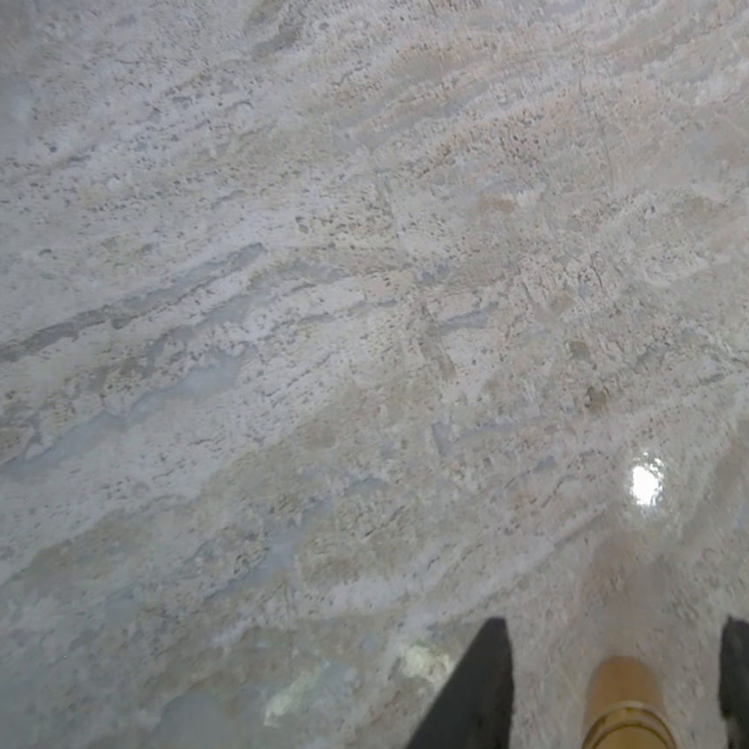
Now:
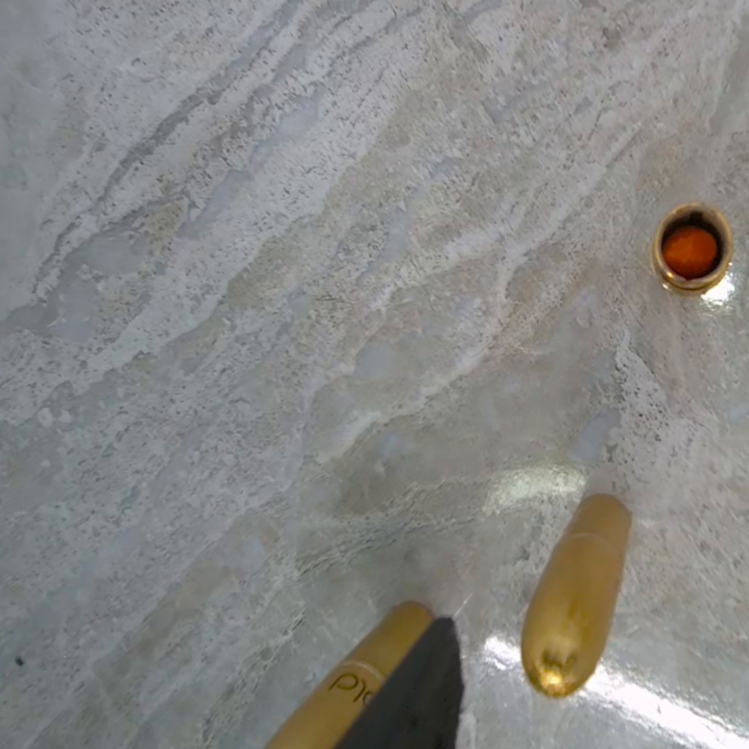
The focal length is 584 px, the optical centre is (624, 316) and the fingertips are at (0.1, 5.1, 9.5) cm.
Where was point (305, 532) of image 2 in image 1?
out of view
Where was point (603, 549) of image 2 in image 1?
out of view
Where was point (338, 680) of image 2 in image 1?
out of view
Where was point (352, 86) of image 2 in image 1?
[289, 360]
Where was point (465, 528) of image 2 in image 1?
out of view
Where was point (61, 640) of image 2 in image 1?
out of view
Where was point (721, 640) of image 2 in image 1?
out of view
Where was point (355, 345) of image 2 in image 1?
[172, 688]
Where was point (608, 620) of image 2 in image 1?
out of view
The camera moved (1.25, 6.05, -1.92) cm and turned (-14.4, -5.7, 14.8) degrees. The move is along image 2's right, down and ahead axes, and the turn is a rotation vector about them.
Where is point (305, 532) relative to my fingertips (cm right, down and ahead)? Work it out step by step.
In image 1: out of view, so can't triangulate
Estimated depth ≈ 19.3 cm
Right of the camera ≈ -10.5 cm
Down from the camera ≈ 6.7 cm
From the fingertips = (right, down, depth) - fingertips = (-10.5, 6.7, 19.3) - (0.1, 5.1, 9.5) = (-10.6, 1.6, 9.8) cm
Is that point where the fingertips would close? no
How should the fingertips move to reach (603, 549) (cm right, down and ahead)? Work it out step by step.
In image 1: out of view, so can't triangulate
Estimated depth ≈ 14.3 cm
Right of the camera ≈ -0.5 cm
Down from the camera ≈ 5.3 cm
From the fingertips = (right, down, depth) - fingertips = (-0.5, 5.3, 14.3) - (0.1, 5.1, 9.5) = (-0.6, 0.2, 4.8) cm
Is that point where the fingertips would close? no
